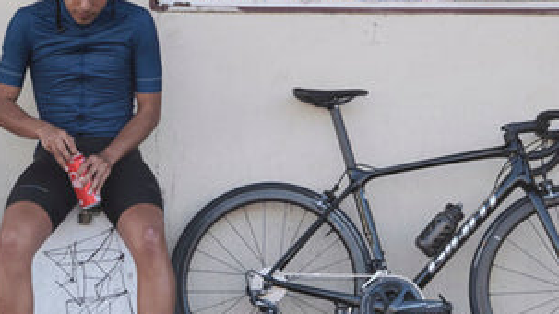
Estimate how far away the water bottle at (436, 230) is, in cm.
427.7
